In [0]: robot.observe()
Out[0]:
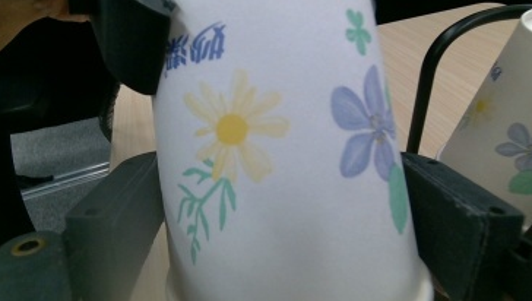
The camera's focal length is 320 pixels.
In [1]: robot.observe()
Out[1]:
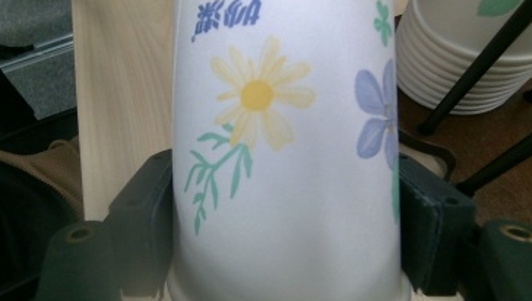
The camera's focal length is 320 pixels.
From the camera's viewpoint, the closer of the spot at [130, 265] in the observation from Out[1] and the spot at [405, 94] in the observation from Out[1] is the spot at [130, 265] in the observation from Out[1].
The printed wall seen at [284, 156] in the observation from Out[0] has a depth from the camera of 69mm.
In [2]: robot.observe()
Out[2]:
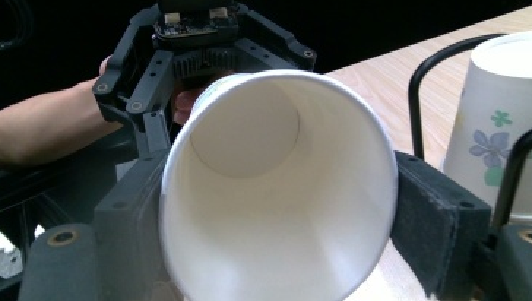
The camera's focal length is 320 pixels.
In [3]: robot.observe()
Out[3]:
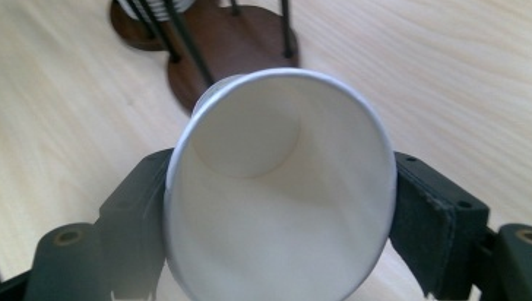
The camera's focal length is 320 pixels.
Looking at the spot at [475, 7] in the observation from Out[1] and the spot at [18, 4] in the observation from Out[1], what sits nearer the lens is the spot at [475, 7] in the observation from Out[1].
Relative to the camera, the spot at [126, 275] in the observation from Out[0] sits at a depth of 69mm.
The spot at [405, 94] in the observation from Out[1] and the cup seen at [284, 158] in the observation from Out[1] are 166mm apart.
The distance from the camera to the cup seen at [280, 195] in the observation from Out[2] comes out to 140mm.
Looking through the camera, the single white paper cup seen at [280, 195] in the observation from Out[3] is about 140mm away.
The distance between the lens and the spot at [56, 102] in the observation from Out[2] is 352mm.
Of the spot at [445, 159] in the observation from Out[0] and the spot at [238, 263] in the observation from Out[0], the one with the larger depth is the spot at [445, 159] in the observation from Out[0].
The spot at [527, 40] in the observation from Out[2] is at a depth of 172mm.
